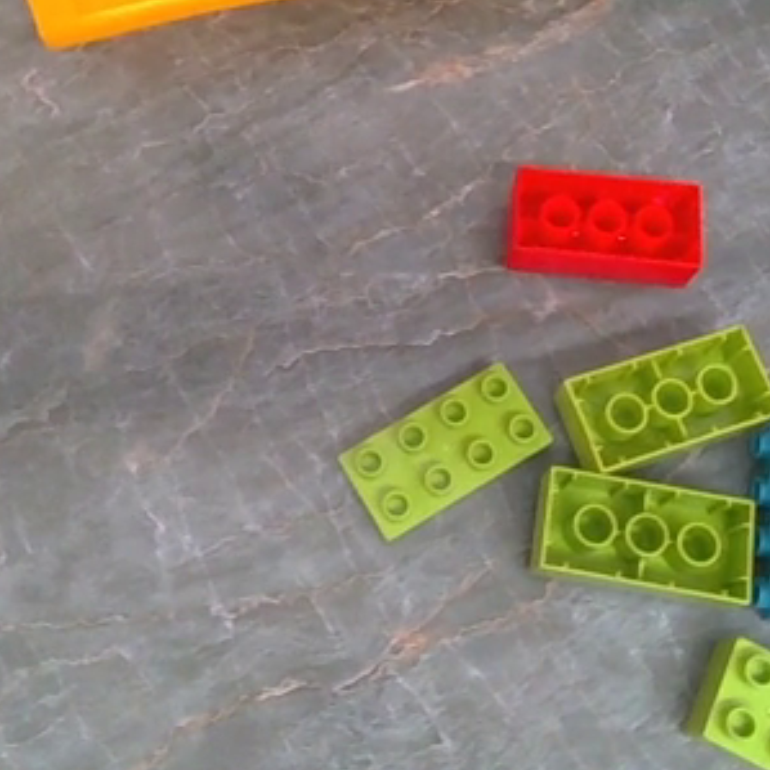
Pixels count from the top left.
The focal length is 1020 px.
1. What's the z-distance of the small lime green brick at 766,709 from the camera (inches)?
11.6 inches
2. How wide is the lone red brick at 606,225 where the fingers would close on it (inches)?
1.4 inches
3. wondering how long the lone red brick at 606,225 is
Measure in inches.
2.6 inches
